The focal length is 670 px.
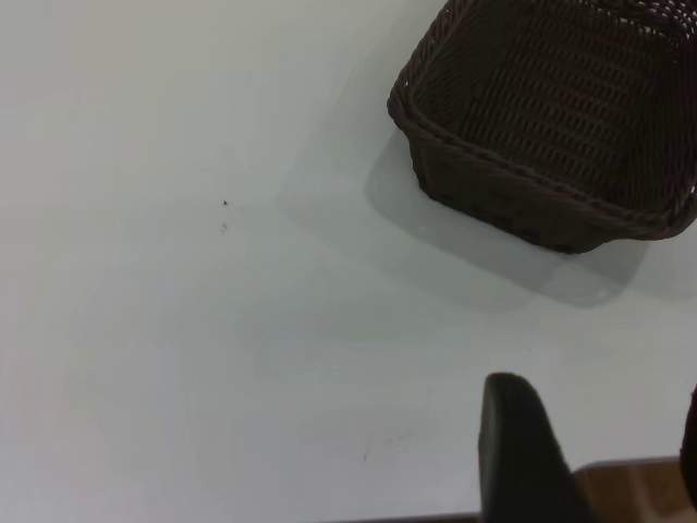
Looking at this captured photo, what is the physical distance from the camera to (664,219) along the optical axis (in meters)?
0.391

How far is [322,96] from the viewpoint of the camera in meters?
0.541

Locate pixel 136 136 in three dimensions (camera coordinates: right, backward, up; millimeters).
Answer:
(-170, -522, 103)

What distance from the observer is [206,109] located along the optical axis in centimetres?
53.5

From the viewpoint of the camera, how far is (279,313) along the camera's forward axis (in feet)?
1.495

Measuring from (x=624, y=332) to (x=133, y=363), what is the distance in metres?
0.326

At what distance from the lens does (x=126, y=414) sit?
16.69 inches

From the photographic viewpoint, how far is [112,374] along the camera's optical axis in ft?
1.431

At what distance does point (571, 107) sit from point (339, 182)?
0.637 ft

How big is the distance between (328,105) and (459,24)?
129 millimetres

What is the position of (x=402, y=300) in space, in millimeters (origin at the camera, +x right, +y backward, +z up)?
(32, -461, -21)

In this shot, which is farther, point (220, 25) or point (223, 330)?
point (220, 25)

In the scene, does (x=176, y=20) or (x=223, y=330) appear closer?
(x=223, y=330)

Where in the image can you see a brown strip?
(643,491)

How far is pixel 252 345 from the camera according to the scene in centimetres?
44.5

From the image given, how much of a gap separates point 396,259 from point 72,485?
25.2cm

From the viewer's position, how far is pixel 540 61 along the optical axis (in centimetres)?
54.9

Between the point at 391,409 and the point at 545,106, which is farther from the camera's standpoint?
the point at 545,106
